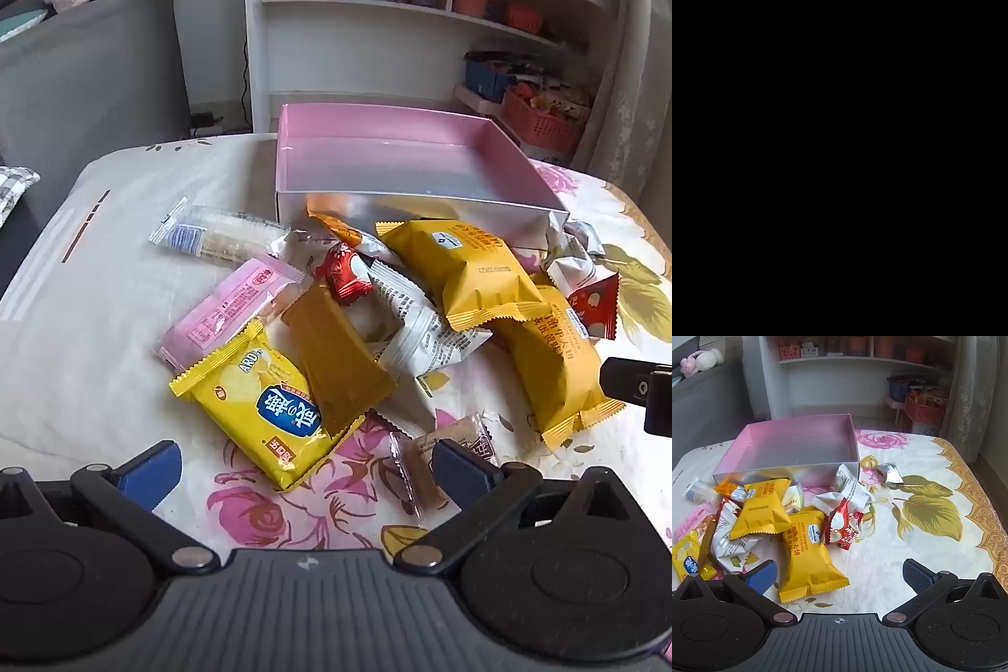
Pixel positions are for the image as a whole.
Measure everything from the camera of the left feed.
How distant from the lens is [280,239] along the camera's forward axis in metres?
0.276

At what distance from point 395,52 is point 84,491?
1.329 meters

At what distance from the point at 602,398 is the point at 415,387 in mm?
131

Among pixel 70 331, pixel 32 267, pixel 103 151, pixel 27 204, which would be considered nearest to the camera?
pixel 70 331

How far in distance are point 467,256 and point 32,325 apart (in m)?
0.317

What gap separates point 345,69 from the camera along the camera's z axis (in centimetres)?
102.9

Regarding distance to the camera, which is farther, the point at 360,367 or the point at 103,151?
the point at 103,151

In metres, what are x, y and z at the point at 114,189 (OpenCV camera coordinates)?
(-0.230, -0.158, 0.342)

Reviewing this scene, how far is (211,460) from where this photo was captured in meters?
0.196

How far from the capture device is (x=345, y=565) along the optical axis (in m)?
0.057

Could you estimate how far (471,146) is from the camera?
42.6 cm

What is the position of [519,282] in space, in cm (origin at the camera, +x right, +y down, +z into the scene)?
(10.8, -3.2, 21.0)

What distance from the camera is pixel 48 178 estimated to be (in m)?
0.407

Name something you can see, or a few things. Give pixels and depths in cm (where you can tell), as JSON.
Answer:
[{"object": "pink wafer packet", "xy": [230, 304], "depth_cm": 23.2}, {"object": "yellow cracker packet", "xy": [256, 405], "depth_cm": 19.6}, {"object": "empty pink box", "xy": [413, 153], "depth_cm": 40.2}, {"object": "small brown packet", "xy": [419, 460], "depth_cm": 20.4}, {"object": "clear packet", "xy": [216, 234]}, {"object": "grey sofa", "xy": [48, 102], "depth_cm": 36.0}]

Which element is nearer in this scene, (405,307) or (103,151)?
(405,307)

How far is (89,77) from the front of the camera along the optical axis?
0.443 m

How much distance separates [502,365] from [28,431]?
31.8 centimetres

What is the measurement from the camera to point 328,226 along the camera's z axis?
24.8 centimetres
